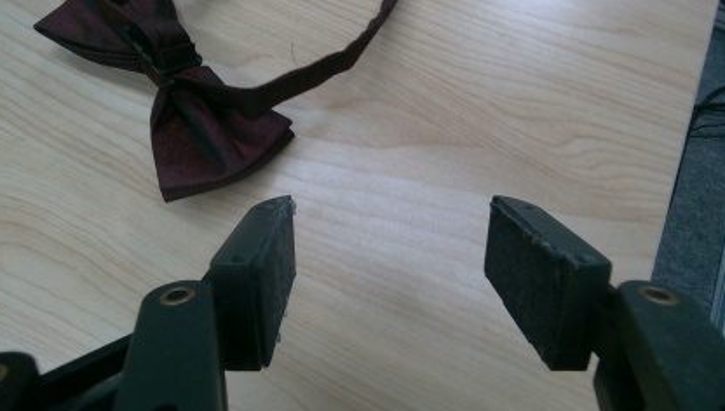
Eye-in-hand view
Query: Range to the spot at pixel (x=46, y=206)?
[A] 0.156 m
[B] 0.052 m
[C] 0.090 m
[D] 0.030 m
Result: [A] 0.156 m
Query: Guess how far the spot at pixel (x=523, y=192) is from the lens.
[A] 0.166 m
[B] 0.540 m
[C] 0.299 m
[D] 0.092 m
Result: [A] 0.166 m
Query: The spot at pixel (x=93, y=35) further away than the spot at pixel (x=178, y=181)?
[A] No
[B] Yes
Result: [B] Yes
Query: In this picture, how far from the camera is the spot at pixel (x=555, y=289)?
[A] 0.073 m
[B] 0.033 m
[C] 0.049 m
Result: [A] 0.073 m
